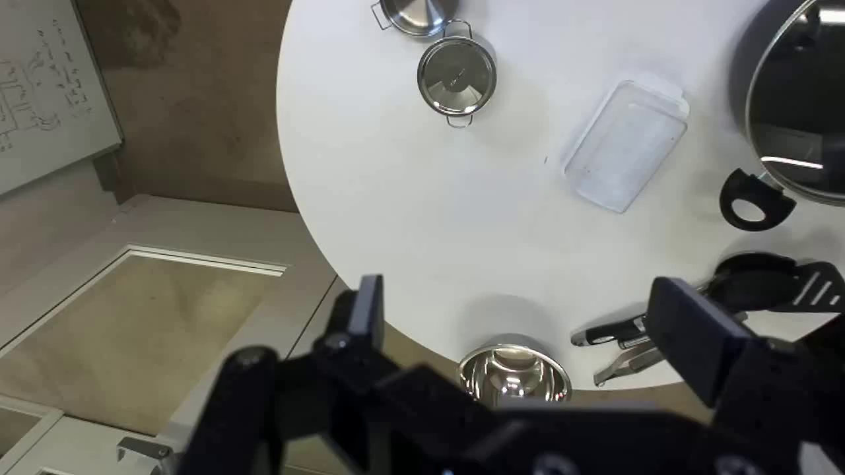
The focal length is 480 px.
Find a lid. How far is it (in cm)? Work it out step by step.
Position in the image: (456, 71)
Edges: (425, 52), (486, 101)
Apparent size = sqrt((486 - 425)^2 + (101 - 52)^2) = 78 px
Actual size: about 9.5 cm
Distance from the camera = focal length * actual size / apparent size = 480 * 9.5 / 78 = 58.5 cm
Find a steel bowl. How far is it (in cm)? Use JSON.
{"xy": [509, 370], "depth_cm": 86.9}
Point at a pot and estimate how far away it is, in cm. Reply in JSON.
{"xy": [787, 68], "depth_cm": 52.7}
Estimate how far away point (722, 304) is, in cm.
68.0
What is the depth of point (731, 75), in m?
0.584
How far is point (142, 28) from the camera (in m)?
1.585
